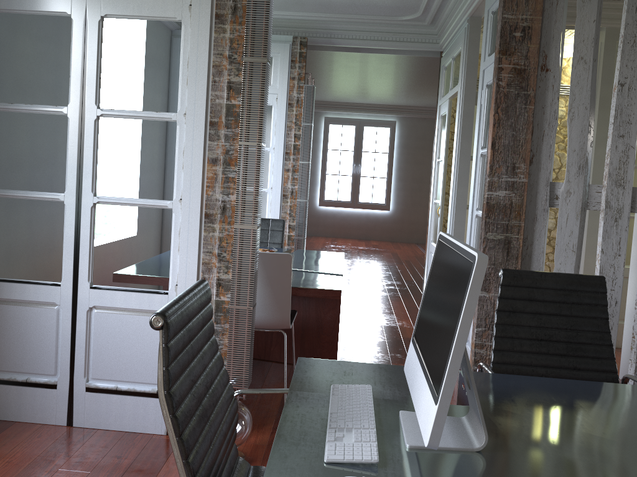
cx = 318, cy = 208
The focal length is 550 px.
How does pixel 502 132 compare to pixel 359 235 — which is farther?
pixel 359 235

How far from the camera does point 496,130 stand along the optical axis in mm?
2487

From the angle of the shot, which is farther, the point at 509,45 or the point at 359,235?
the point at 359,235

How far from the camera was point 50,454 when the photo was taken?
2527 mm

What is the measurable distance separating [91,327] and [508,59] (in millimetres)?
2390

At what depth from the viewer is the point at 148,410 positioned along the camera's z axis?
9.09 feet

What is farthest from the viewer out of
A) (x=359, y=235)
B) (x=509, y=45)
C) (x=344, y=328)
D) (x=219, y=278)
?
(x=359, y=235)

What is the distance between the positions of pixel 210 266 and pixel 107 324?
24.4 inches

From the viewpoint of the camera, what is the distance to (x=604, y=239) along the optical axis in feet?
8.29

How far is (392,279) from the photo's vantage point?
7598mm

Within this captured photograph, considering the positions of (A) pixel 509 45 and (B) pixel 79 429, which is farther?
(B) pixel 79 429

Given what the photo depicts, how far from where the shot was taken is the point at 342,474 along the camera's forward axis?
1.15m

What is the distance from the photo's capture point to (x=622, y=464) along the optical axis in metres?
1.27

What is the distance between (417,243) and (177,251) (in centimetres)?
1001

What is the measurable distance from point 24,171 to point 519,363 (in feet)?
8.10

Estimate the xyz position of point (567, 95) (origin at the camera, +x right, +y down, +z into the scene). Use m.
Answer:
(2.66, -1.20, 5.88)

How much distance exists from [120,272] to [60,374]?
0.61 meters

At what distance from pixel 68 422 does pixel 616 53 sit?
494cm

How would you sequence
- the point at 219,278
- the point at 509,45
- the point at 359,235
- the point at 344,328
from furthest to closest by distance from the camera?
the point at 359,235
the point at 344,328
the point at 219,278
the point at 509,45

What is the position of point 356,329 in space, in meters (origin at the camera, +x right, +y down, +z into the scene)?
(0.34, 1.10, 4.95)

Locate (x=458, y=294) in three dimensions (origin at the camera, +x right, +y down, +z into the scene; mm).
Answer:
(300, 186, 1183)

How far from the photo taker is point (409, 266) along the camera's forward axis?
887cm

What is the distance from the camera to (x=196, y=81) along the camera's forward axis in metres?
2.66
